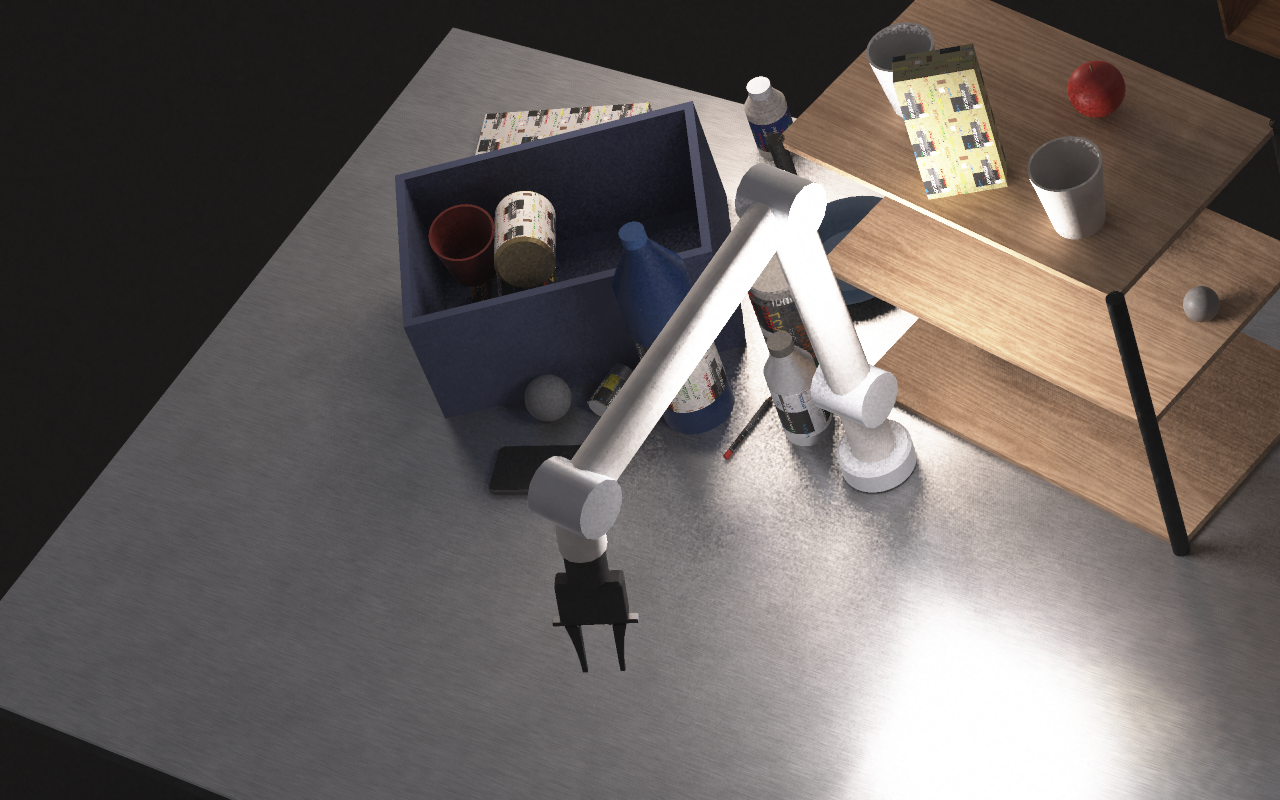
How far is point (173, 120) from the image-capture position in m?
6.86

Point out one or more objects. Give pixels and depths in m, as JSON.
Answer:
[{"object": "pencil", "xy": [747, 428], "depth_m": 4.918}, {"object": "battery", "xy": [609, 388], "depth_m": 4.984}]

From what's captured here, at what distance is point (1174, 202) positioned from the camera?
173.15 inches

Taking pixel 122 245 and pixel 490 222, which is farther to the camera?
pixel 122 245

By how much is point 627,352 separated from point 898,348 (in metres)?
0.33

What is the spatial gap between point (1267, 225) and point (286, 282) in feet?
5.17

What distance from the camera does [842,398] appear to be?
4.71 metres

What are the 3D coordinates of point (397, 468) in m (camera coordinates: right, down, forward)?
(-0.293, 0.083, 5.034)

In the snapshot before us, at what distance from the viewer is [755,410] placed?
4943mm

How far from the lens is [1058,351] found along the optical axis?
4585 mm

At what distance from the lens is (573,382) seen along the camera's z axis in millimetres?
5038

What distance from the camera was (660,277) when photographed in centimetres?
476.7

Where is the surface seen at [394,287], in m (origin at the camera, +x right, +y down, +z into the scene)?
(-0.309, -0.142, 5.239)

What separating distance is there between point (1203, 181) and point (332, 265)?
133.0 centimetres

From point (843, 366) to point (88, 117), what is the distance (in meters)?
2.56

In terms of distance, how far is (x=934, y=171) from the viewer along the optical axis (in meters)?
4.46

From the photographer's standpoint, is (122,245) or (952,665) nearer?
(952,665)

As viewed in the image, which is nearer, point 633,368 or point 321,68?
point 633,368
